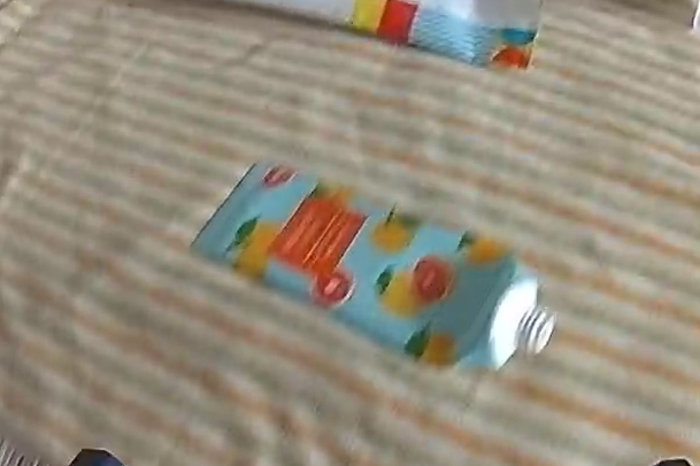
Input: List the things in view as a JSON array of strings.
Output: ["light-blue tube with fruit print", "striped fabric", "white item with colourful markings", "dark tips at the bottom edge"]
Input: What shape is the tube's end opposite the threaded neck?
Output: Flat and straight-edged
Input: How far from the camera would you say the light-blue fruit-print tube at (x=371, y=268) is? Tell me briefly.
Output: The distance between the lens and the light-blue fruit-print tube at (x=371, y=268) is 7.8 in.
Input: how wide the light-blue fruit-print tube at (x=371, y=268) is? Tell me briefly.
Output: For the light-blue fruit-print tube at (x=371, y=268), the width is 1.4 in.
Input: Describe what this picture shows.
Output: A light-blue tube with a citrus fruit print and an uncapped threaded neck lies on striped fabric, with part of a white item with colourful markings at the top edge.
